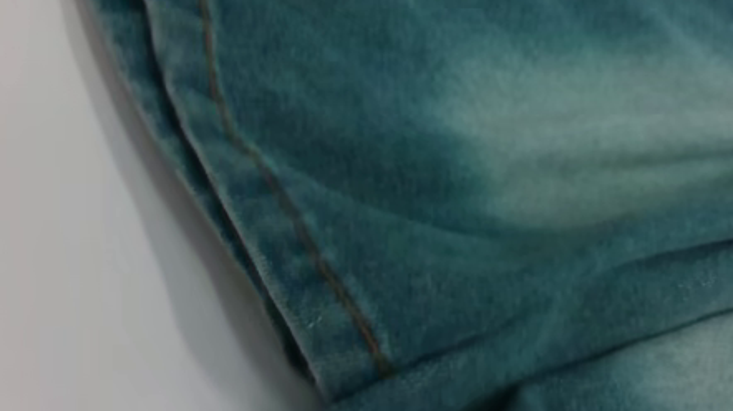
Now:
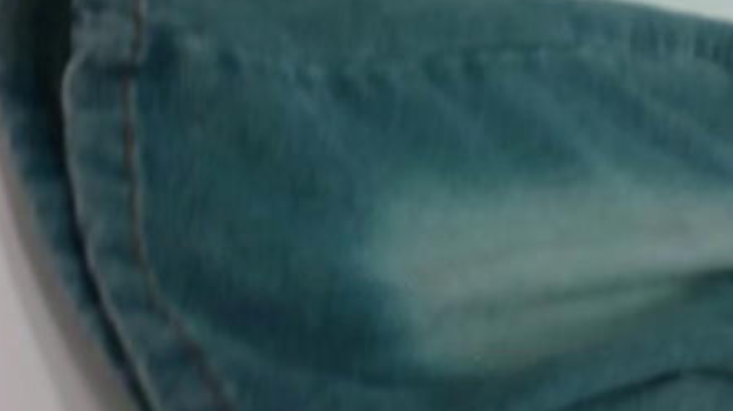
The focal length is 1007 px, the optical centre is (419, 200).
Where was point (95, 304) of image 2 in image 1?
[175, 130]
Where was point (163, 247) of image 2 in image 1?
[239, 83]
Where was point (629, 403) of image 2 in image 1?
[707, 261]
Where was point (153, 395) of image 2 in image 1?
[234, 219]
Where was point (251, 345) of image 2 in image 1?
[327, 184]
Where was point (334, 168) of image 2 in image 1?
[406, 20]
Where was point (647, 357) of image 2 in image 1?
[727, 215]
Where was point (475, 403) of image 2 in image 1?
[551, 251]
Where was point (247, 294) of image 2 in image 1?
[323, 134]
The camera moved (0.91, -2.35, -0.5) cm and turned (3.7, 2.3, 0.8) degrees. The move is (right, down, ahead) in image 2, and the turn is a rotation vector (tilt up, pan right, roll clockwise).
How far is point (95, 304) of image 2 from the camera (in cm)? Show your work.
In image 1: (175, 130)
Lens distortion: small
With the camera's turn undone = (175, 130) rotated by (-3.7, -2.3, -0.8) degrees = (132, 198)
Shift in y = 198 - 304 = -106 px
Pixels from centre = 198 - 200 = -2 px
Depth = (focal length × move down - pixels from centre × move ahead) / shift = (1007 × (-2.35) - (-2) × (-0.5)) / (-106) = (-2366.45 - 1) / (-106) = -2367.45 / (-106) = 22.3 cm
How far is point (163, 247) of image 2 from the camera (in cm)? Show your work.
In image 1: (239, 83)
Lens distortion: small
With the camera's turn undone = (239, 83) rotated by (-3.7, -2.3, -0.8) degrees = (197, 151)
Shift in y = 151 - 247 = -96 px
Pixels from centre = 151 - 200 = -49 px
Depth = (focal length × move down - pixels from centre × move ahead) / shift = (1007 × (-2.35) - (-49) × (-0.5)) / (-96) = (-2366.45 - 24.5) / (-96) = -2390.95 / (-96) = 24.9 cm
